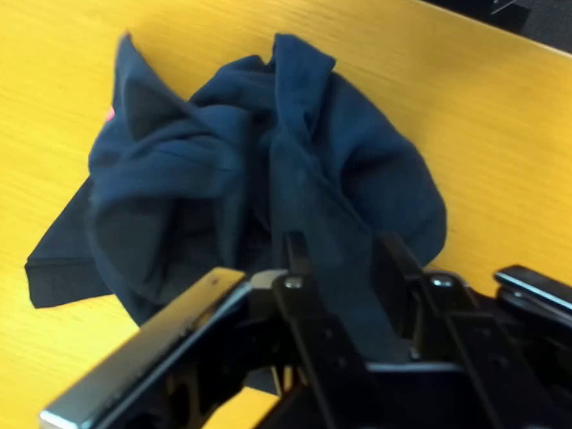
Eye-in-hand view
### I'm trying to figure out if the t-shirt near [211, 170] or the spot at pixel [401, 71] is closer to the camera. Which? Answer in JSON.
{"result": "t-shirt near [211, 170]"}

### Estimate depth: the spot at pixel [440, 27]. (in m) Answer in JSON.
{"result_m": 0.283}

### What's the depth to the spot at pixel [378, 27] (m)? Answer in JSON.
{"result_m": 0.283}

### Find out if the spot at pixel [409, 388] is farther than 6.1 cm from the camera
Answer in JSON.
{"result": true}

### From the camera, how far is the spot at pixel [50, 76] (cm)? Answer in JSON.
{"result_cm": 29.7}

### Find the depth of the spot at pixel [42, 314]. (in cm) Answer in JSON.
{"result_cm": 33.4}

